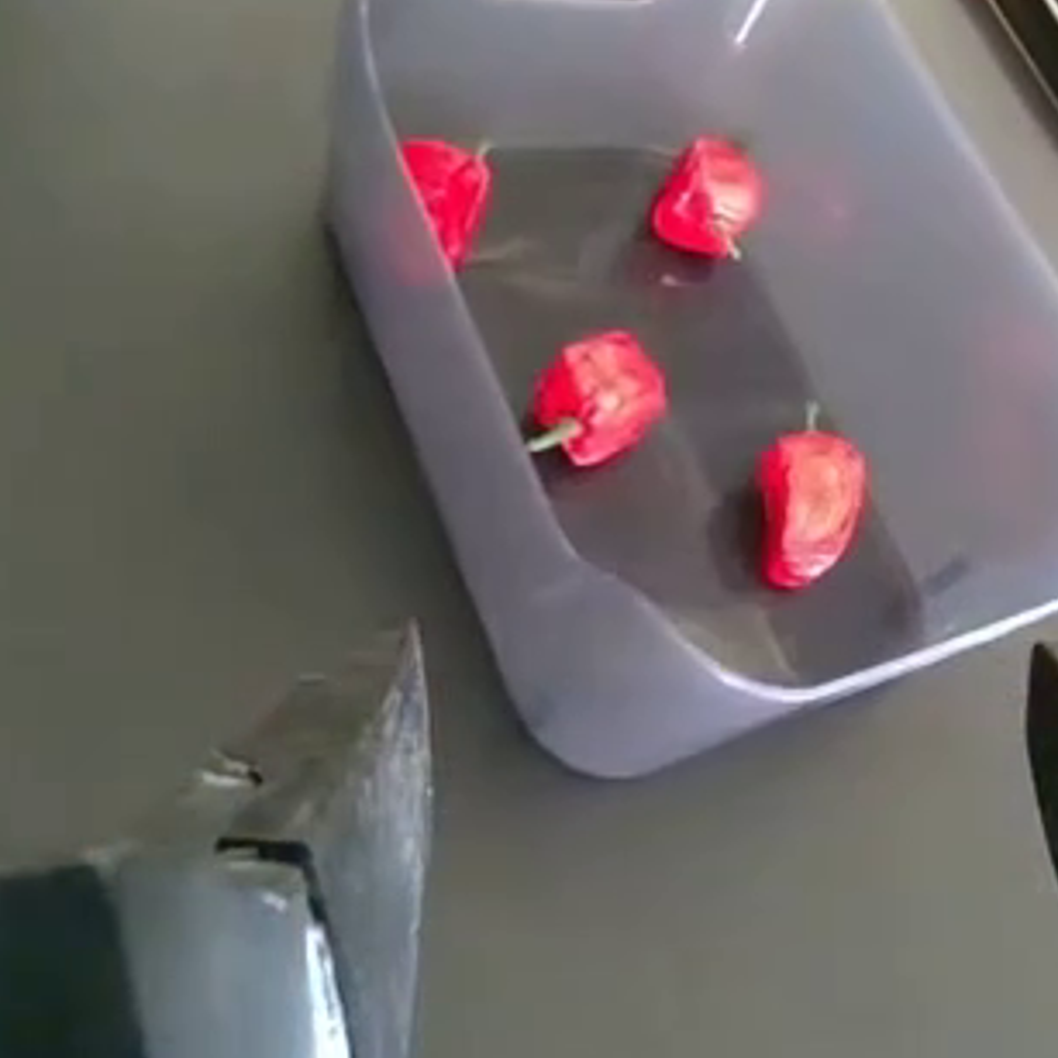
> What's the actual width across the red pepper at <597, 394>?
The width across the red pepper at <597, 394> works out to 2.8 cm.
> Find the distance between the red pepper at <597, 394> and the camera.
The photo places the red pepper at <597, 394> at a depth of 27.0 cm.
